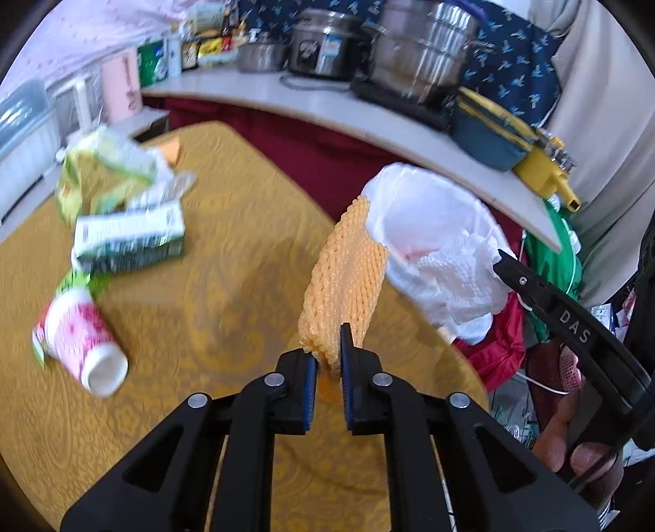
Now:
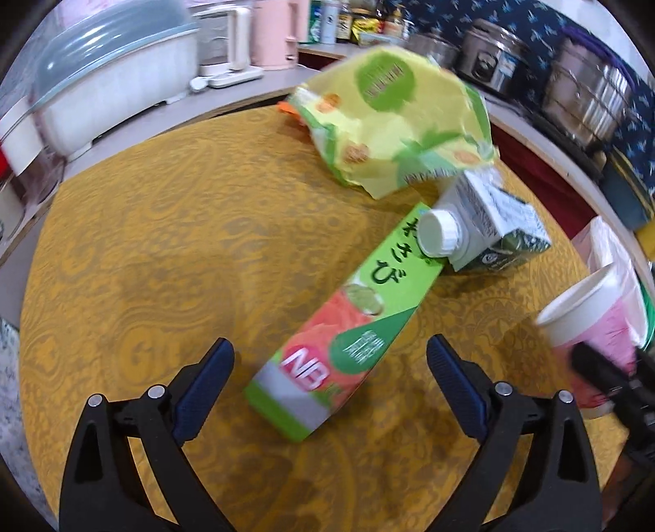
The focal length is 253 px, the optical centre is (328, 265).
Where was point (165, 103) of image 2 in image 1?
[42, 178]
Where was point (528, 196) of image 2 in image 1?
[263, 179]
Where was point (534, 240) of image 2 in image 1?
[140, 239]
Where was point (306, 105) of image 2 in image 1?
[58, 195]
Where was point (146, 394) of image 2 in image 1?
on the gripper
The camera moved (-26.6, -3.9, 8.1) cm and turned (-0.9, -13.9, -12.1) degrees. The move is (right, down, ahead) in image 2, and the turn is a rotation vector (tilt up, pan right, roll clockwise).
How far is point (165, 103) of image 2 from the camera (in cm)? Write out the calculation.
In image 1: (42, 178)
Lens distortion: too large to triangulate
Depth by eye ≈ 39.3 cm
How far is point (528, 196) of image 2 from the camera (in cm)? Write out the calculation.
In image 1: (263, 179)
Lens distortion: too large to triangulate
Depth by eye ≈ 26.6 cm
